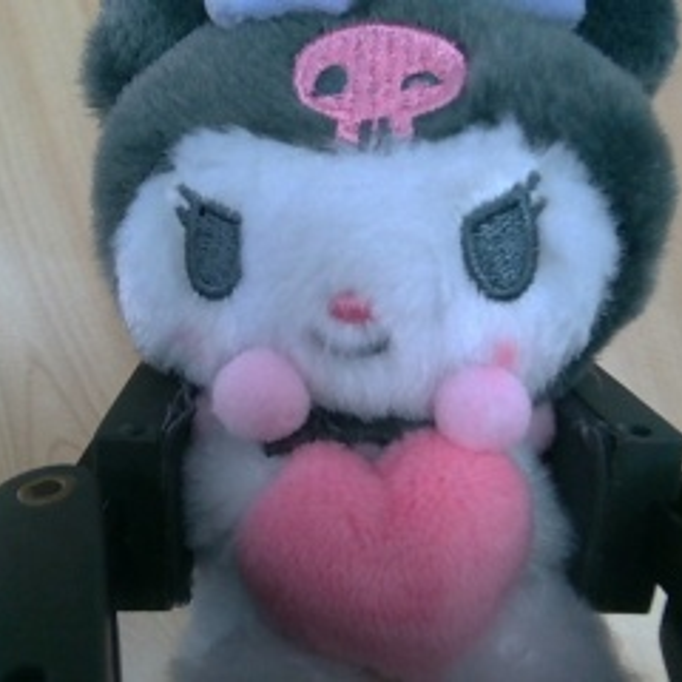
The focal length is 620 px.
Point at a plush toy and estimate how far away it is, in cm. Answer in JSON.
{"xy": [385, 186], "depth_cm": 7.2}
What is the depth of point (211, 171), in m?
0.074
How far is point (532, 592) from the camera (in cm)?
7.4
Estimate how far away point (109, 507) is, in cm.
7.4
